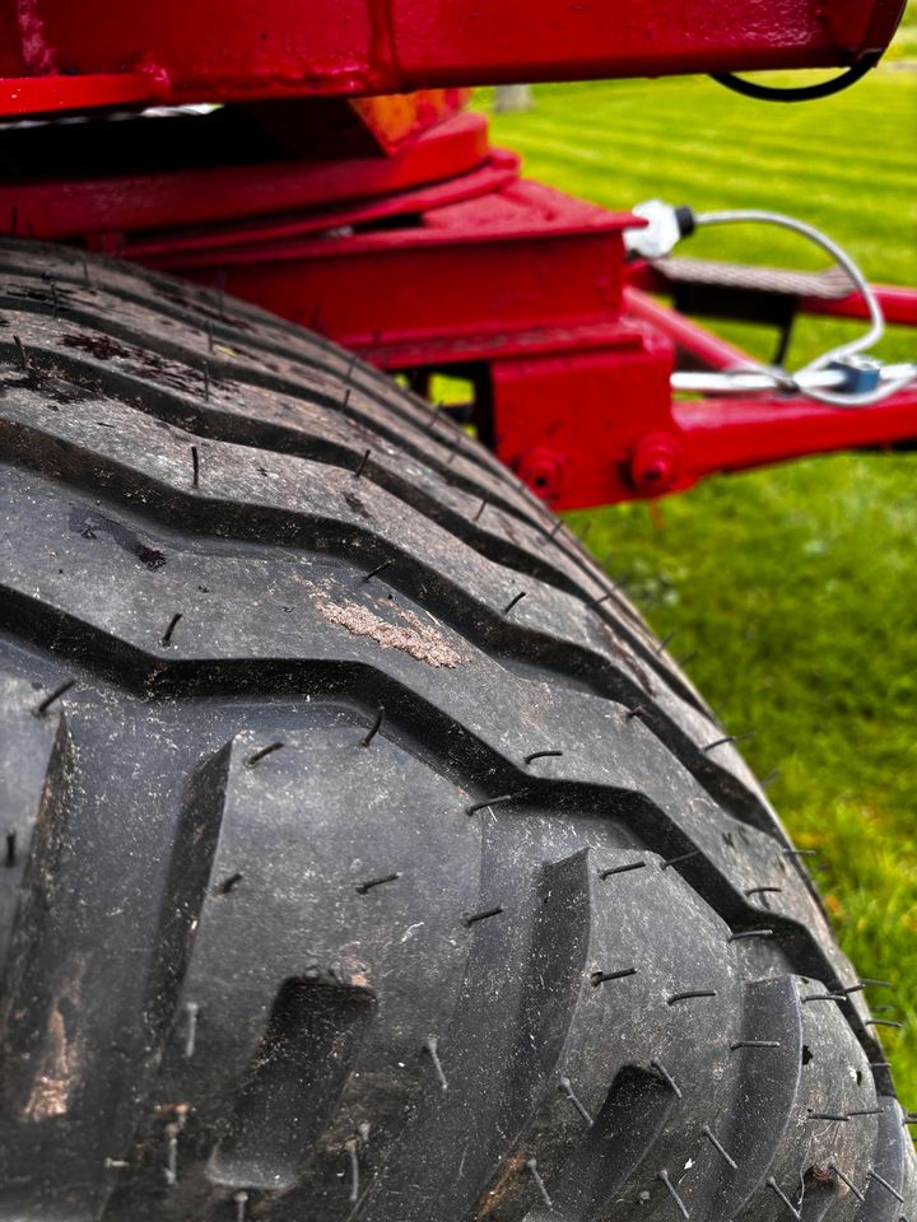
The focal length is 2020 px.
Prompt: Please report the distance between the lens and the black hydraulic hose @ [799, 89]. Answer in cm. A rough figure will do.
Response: About 153 cm

